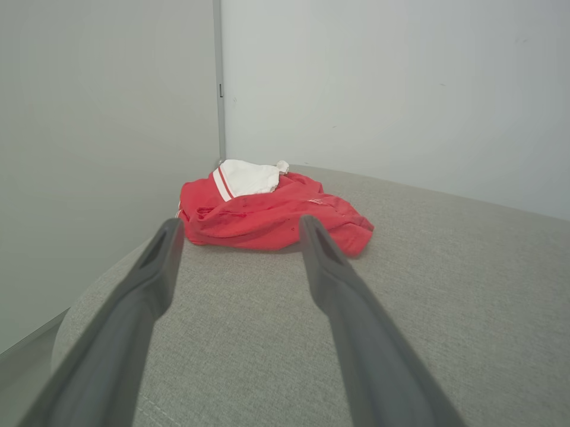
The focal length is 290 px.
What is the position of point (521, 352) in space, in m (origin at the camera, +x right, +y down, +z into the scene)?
(0.188, 0.111, 0.244)

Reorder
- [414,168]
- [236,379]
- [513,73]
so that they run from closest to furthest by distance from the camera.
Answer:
[236,379] → [513,73] → [414,168]

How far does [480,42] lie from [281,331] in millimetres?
647

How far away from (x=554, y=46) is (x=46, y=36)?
2.864 feet

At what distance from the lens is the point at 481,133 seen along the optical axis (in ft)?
2.052

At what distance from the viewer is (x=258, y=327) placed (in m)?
0.259

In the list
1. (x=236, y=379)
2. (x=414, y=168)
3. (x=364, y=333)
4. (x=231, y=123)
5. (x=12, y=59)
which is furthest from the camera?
(x=231, y=123)

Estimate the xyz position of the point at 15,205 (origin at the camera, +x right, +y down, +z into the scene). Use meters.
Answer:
(-0.450, -0.013, 0.431)

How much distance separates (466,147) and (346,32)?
0.361 meters

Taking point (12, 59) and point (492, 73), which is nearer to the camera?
point (12, 59)

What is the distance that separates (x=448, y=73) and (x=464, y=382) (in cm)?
59.1

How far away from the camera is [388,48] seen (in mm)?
628

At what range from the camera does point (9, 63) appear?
1.236ft

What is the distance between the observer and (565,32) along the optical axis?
0.510 m

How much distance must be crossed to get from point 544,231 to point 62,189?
76.8cm

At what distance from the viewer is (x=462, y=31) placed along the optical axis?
0.567 meters

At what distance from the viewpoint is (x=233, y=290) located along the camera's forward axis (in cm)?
29.1

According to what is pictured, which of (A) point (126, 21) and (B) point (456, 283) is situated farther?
(A) point (126, 21)

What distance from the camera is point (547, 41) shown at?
0.525 meters

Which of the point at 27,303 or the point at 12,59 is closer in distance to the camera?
the point at 12,59

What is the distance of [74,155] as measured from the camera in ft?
1.634

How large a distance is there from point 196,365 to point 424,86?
66.7 centimetres

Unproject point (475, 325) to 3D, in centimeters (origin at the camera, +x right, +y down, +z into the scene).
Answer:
(16.2, 9.6, 26.3)
